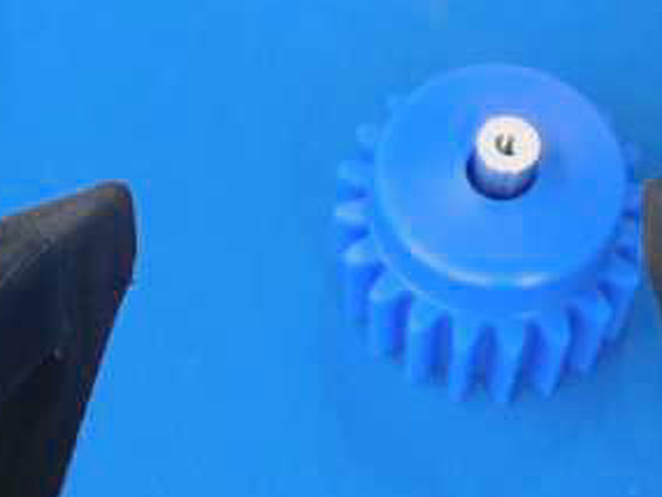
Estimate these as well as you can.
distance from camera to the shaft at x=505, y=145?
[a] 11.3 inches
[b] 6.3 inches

a

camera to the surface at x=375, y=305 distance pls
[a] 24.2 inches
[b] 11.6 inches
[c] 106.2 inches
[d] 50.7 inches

b

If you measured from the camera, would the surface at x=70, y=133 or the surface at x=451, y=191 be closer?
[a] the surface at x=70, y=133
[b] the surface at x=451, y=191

b

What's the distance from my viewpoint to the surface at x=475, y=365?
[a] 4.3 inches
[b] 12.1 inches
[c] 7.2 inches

b

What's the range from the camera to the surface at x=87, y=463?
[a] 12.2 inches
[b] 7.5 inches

a

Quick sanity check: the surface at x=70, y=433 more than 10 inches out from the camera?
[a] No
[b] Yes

a

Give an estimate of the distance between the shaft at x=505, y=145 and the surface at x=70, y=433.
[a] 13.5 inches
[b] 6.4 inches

b

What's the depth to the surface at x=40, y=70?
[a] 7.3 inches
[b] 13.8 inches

b

